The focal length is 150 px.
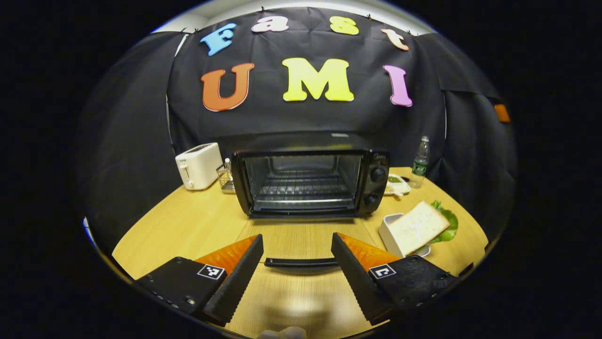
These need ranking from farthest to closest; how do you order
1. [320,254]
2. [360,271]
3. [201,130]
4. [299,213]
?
1. [201,130]
2. [299,213]
3. [320,254]
4. [360,271]

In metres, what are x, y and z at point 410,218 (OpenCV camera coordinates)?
(0.222, 0.101, 0.224)

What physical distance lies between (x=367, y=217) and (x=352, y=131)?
0.462 meters

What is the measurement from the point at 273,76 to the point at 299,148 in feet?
1.783

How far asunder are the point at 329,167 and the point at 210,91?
713 millimetres

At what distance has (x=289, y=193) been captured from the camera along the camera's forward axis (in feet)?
1.295

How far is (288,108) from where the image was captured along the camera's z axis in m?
0.600

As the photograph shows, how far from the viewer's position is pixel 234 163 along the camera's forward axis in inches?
11.21

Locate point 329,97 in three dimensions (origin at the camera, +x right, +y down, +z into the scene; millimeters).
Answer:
(136, -387, 585)

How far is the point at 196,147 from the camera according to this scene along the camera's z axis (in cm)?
53.2

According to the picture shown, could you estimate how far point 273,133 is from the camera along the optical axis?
63.7cm

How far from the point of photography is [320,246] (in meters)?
0.263

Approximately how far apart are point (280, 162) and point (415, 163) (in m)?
0.485

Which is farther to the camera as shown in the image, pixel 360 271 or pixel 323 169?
pixel 323 169

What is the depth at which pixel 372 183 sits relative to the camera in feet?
0.935

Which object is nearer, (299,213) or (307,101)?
(299,213)

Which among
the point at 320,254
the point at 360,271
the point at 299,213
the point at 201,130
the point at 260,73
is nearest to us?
the point at 360,271

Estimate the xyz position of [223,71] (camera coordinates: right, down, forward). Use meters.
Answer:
(-0.387, -0.586, 0.518)

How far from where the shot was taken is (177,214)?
33.3 centimetres

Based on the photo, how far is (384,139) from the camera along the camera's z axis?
647 mm

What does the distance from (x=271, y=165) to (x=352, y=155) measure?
0.294 metres

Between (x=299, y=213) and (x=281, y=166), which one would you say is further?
(x=281, y=166)

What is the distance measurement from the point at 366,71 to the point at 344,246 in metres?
0.828
